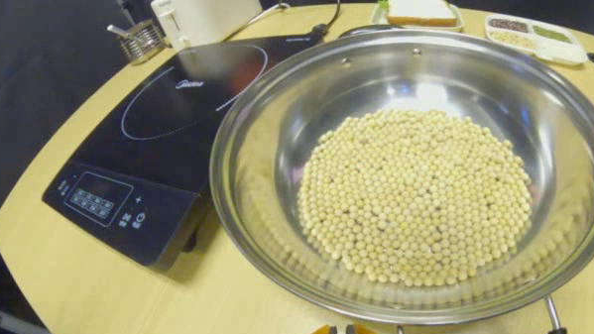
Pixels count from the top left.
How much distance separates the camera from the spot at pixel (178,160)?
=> Maybe 275 millimetres.
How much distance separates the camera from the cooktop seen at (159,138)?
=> Maybe 310 millimetres.
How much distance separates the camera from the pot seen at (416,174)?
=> Maybe 237 millimetres.
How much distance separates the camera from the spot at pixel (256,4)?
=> Maybe 660 millimetres.
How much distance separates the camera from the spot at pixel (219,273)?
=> Maybe 242 millimetres.
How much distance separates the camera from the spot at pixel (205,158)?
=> Maybe 267 millimetres.
